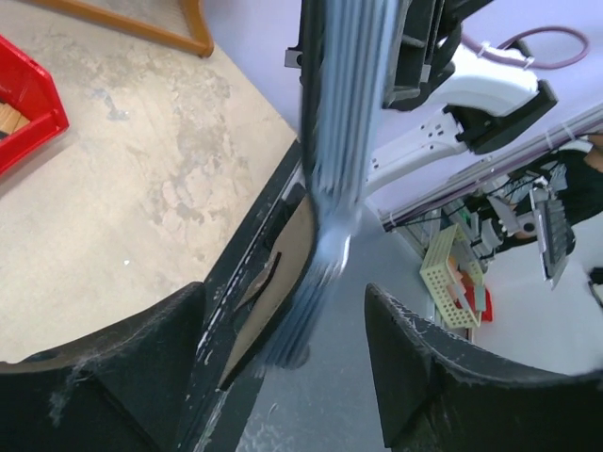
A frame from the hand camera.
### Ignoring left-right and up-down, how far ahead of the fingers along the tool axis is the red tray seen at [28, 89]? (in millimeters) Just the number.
312

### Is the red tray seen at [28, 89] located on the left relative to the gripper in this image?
yes

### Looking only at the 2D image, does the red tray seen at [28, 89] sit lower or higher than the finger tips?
higher

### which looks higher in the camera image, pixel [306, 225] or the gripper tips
pixel [306, 225]

